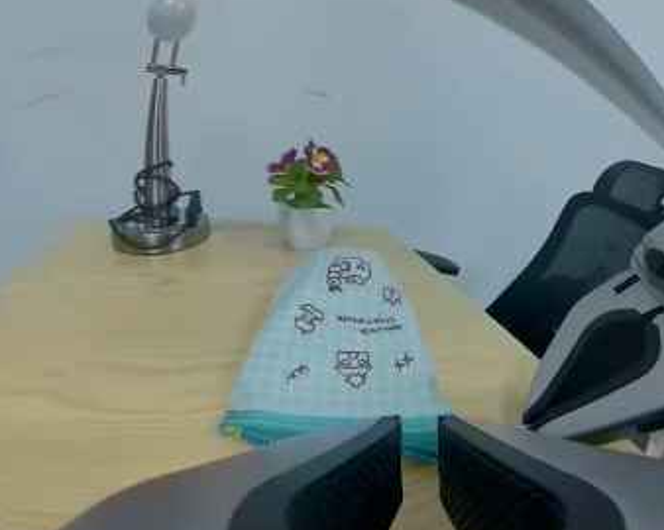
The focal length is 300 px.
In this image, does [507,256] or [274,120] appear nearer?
[274,120]

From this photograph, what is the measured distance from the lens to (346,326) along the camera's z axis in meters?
0.219

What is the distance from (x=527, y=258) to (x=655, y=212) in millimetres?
609

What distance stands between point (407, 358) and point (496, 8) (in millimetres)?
1002

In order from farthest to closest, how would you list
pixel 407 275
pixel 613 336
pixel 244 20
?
pixel 244 20 → pixel 407 275 → pixel 613 336

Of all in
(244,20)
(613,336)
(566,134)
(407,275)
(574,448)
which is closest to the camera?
(574,448)

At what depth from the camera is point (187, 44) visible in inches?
21.80

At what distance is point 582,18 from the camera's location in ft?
1.893

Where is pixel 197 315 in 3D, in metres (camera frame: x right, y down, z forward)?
(-0.129, 0.047, 0.285)

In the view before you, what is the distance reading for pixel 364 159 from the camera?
29.61 inches

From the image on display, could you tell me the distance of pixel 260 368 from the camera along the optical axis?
188 mm

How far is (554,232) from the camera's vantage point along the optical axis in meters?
0.718

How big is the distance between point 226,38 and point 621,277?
2.575 feet

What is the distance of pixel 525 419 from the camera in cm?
13.4

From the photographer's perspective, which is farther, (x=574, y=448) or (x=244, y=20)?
(x=244, y=20)

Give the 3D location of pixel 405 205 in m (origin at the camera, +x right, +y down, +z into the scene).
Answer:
(0.207, -0.176, 0.832)

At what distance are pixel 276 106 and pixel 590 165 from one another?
1268 mm

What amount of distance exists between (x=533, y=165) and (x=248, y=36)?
0.969 meters

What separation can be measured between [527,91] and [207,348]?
42.88 inches

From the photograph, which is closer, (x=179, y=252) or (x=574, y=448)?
(x=574, y=448)

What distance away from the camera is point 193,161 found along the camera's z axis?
2.173 ft

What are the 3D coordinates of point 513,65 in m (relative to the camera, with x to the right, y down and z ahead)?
(0.524, -0.639, 0.702)

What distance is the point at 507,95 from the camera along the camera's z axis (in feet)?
2.439
